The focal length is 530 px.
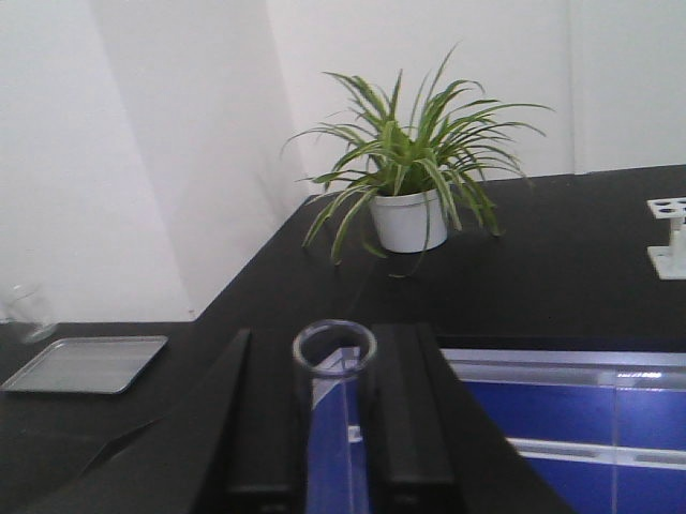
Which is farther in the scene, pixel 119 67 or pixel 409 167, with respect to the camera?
pixel 409 167

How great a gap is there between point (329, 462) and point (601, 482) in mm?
918

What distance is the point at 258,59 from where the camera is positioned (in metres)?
1.314

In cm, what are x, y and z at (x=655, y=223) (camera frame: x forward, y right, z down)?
(99.3, 59.8, -2.6)

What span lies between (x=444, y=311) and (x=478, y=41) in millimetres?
768

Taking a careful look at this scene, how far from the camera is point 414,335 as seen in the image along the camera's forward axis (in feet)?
0.351

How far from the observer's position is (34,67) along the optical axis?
32.67 inches

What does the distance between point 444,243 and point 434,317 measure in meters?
0.279

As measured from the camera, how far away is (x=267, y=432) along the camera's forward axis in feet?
0.273

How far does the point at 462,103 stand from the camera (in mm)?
1361

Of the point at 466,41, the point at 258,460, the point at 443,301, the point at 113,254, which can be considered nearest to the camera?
the point at 258,460

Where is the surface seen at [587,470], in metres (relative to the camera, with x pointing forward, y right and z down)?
(0.847, 0.402, 0.371)

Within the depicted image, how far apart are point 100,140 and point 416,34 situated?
830mm

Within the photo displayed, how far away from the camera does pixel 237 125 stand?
117.5 cm

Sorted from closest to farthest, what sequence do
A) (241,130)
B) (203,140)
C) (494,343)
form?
1. (494,343)
2. (203,140)
3. (241,130)

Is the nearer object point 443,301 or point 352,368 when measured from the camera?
point 352,368

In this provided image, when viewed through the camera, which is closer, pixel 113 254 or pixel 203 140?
pixel 113 254

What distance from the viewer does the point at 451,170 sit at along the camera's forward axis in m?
1.040

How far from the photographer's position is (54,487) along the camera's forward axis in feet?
2.115

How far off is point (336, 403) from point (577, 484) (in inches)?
36.92

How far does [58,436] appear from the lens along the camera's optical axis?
0.734 metres

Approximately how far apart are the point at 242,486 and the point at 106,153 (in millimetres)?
881

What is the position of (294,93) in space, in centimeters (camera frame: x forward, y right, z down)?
(147.5, -11.0, -40.1)
